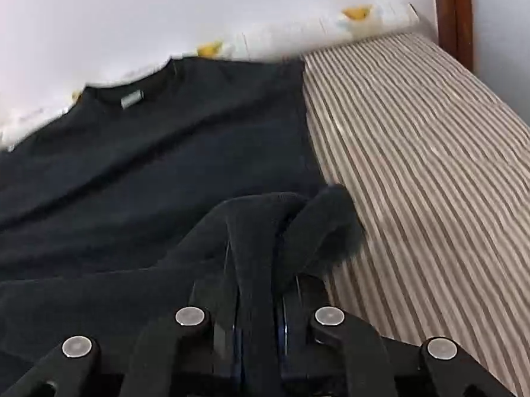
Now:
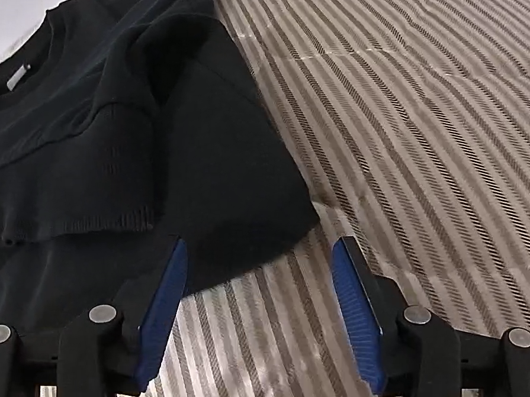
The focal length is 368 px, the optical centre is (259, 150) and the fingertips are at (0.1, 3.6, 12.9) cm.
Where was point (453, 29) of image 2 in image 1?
[449, 129]
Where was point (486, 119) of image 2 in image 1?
[456, 179]
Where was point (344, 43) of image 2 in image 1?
[383, 128]
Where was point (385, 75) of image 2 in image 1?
[403, 149]
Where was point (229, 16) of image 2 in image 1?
[311, 98]
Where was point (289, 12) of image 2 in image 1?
[351, 102]
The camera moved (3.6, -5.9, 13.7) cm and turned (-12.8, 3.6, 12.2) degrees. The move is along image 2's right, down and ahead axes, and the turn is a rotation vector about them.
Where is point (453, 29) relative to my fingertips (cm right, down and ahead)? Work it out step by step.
In image 1: (449, 129)
Lens distortion: large, but it has little effect on this depth
Without the rotation = (449, 129) rotated by (12.8, -3.6, -12.2) degrees = (412, 8)
Parallax in x = 412 - 453 = -41 px
Pixels from centre = 412 - 259 = 153 px
Depth = (focal length · move right - pixels from centre · move ahead) / parallax = (368 · 3.6 - 153 · 13.7) / (-41) = (1324.8 - 2096.1) / (-41) = -771.3 / (-41) = 18.8 cm
Right of the camera ≈ 11.5 cm
Down from the camera ≈ -7.2 cm
Offset = (right, down, depth) - fingertips = (11.5, -7.2, 18.8) - (0.1, 3.6, 12.9) = (11.4, -10.8, 5.9) cm
Would closing now pinch that exact spot? no
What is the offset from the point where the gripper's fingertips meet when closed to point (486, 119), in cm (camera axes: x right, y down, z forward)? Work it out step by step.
In image 1: (456, 179)
Lens distortion: large, but it has little effect on this depth
Without the rotation = (456, 179) rotated by (12.8, -3.6, -12.2) degrees = (424, 58)
Parallax in x = 424 - 486 = -62 px
Pixels from centre = 424 - 259 = 165 px
Depth = (focal length · move right - pixels from centre · move ahead) / parallax = (368 · 3.6 - 165 · 13.7) / (-62) = (1324.8 - 2260.5) / (-62) = -935.7 / (-62) = 15.1 cm
Right of the camera ≈ 10.8 cm
Down from the camera ≈ -1.5 cm
Offset = (right, down, depth) - fingertips = (10.8, -1.5, 15.1) - (0.1, 3.6, 12.9) = (10.7, -5.1, 2.2) cm
Would closing now pinch that exact spot? no
